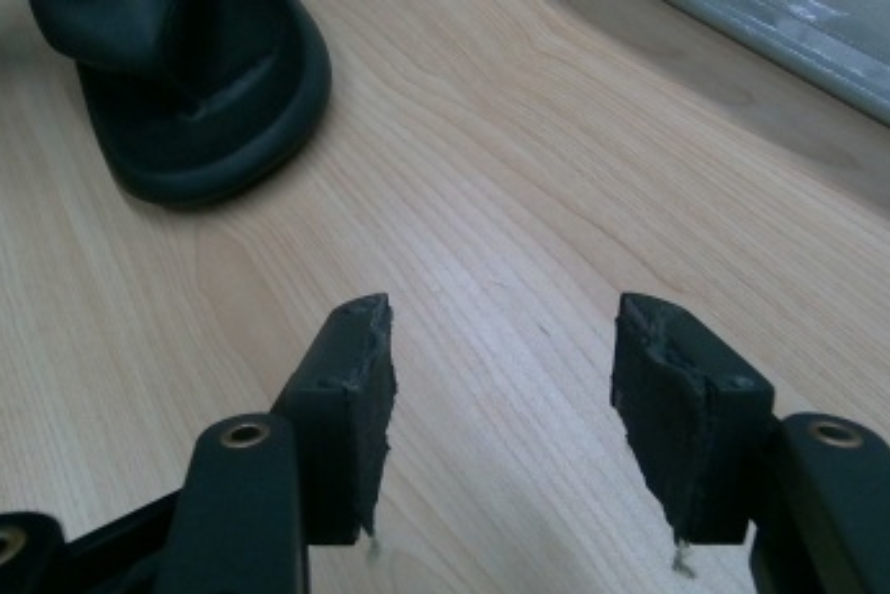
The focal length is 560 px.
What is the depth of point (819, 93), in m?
0.238
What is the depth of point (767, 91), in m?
0.242
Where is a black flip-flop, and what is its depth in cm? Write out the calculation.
Pixel: (204, 70)
Edges: (88, 102), (325, 102)
Size in pixels = 325 - 88 = 237 px
Actual size: about 10.9 cm
Distance = focal length * actual size / size in pixels = 560 * 10.9 / 237 = 25.8 cm
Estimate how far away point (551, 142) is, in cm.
23.8
